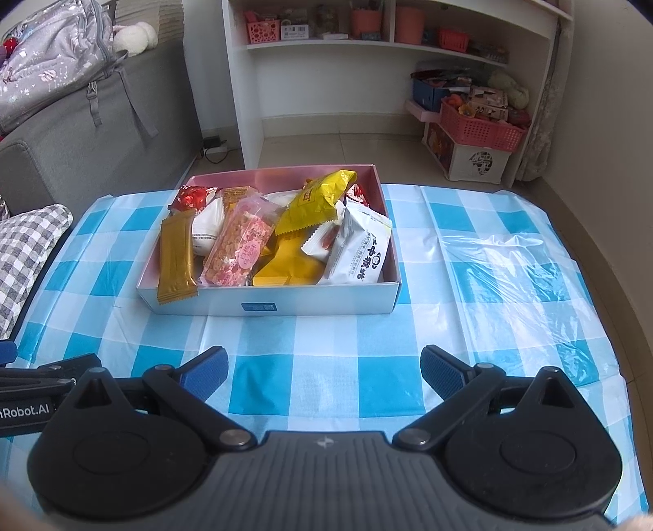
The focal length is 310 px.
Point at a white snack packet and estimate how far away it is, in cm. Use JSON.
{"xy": [357, 257], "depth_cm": 25.8}
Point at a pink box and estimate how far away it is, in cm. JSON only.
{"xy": [345, 299], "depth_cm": 26.8}
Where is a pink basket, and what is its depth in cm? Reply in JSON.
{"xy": [470, 131], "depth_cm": 82.8}
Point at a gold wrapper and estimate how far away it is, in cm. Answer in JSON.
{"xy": [178, 284], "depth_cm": 25.2}
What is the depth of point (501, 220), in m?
0.381
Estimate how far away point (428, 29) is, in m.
0.775
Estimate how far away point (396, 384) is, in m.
0.242
